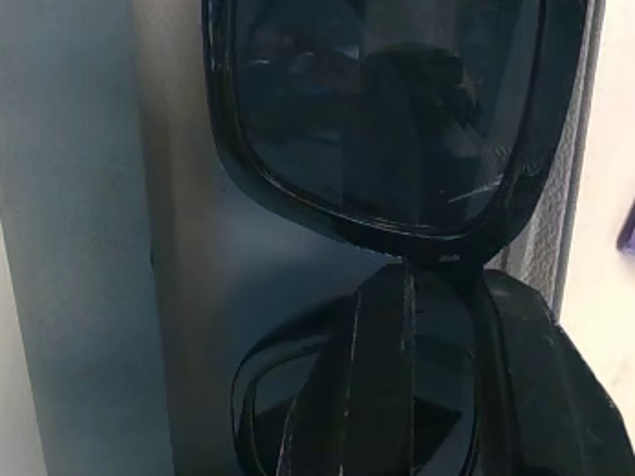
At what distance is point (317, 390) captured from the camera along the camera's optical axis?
91 millimetres

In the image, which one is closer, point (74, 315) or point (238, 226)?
point (74, 315)

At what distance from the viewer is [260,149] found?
0.360ft

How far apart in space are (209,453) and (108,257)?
0.067 metres

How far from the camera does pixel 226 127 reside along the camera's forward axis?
0.108 metres

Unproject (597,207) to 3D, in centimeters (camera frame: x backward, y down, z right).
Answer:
(-19.9, -0.9, 7.9)

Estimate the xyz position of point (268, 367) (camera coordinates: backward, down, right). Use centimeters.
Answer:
(-13.4, 2.4, -0.9)

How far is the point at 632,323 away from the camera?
0.743 feet

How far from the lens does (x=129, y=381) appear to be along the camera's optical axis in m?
0.124

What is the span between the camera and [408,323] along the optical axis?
0.331 ft

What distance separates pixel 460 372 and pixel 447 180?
0.118 ft

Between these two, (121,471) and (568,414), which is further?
(121,471)

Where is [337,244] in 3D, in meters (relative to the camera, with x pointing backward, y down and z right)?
(-0.160, 0.001, 0.005)

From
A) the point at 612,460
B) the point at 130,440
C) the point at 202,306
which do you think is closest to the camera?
the point at 612,460

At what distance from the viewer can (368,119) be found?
10.6 cm

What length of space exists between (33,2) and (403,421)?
0.240 ft

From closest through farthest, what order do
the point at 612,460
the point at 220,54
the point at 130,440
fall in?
the point at 612,460 < the point at 220,54 < the point at 130,440

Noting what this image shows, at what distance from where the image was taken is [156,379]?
12.6cm

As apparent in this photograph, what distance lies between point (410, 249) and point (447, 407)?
3.3cm

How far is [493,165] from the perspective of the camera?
0.345 feet

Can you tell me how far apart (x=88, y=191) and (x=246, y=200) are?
0.043 meters

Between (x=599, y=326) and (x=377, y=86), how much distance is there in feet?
0.483

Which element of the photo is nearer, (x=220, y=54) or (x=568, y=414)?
(x=568, y=414)
